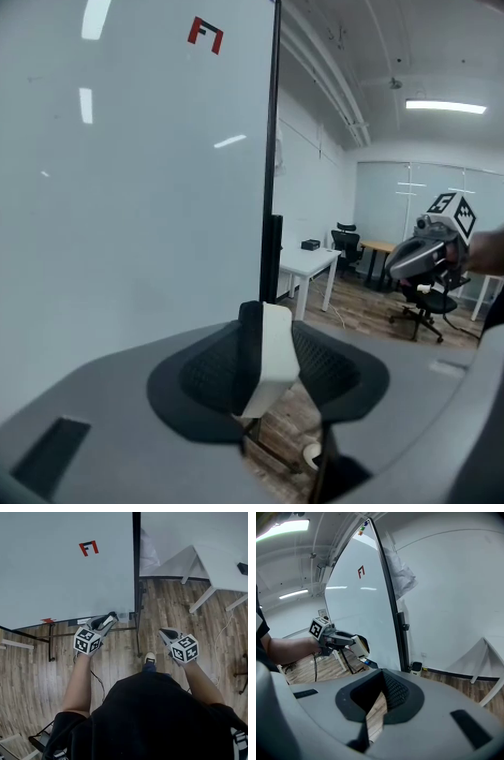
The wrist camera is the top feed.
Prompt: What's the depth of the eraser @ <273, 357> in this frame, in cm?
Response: 9.7cm

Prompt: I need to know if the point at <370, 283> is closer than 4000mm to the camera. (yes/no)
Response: yes

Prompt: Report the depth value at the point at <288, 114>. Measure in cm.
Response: 149.1cm

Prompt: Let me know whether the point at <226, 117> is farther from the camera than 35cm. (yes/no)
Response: no

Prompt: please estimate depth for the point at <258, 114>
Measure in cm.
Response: 20.0cm

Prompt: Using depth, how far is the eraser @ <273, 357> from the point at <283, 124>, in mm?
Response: 2042mm

